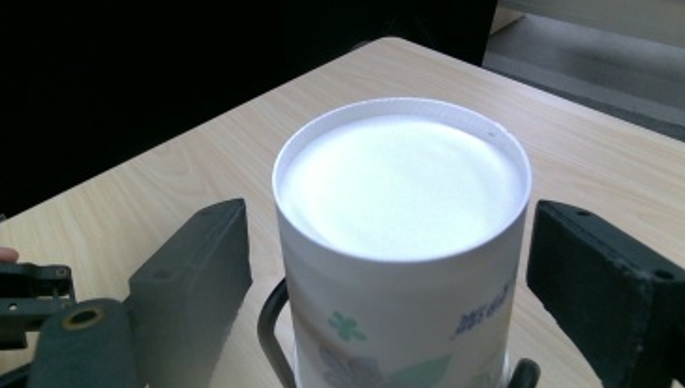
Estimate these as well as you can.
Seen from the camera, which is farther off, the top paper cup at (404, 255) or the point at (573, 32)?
the point at (573, 32)
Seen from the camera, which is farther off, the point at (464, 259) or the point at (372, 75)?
the point at (372, 75)
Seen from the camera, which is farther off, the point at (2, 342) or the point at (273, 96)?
the point at (273, 96)
